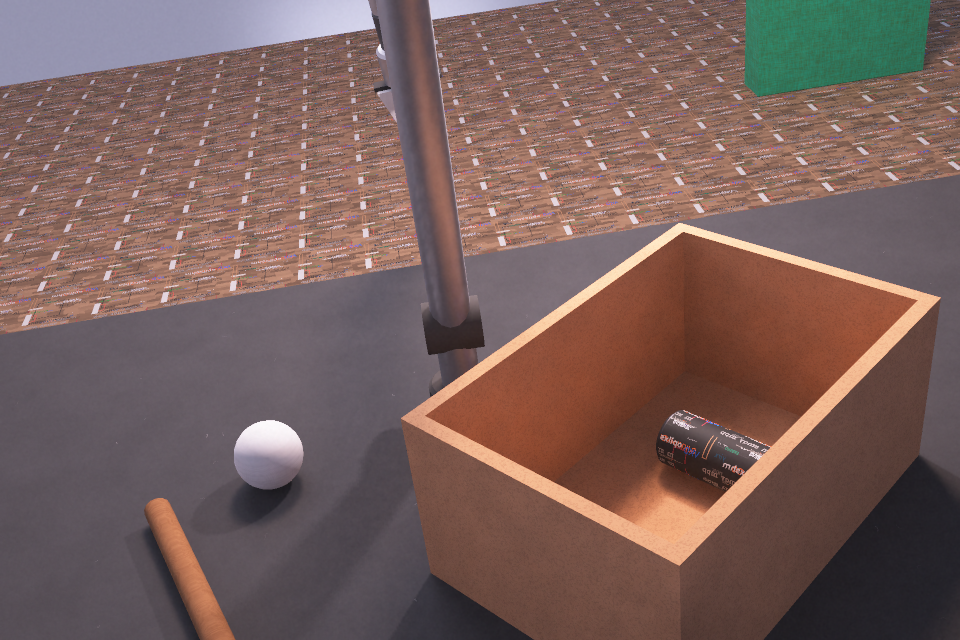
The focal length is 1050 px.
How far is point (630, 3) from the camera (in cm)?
498.7
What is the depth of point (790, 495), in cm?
76.5
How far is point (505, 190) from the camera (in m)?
3.427
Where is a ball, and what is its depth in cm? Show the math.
Pixel: (268, 455)
Edge pixels: (234, 455), (302, 455)
Apparent span = 302 - 234 = 68 px
True span ≈ 6.4 cm
Distance from the camera = focal length × true span / apparent span = 1050 × 6.4 / 68 = 98.8 cm
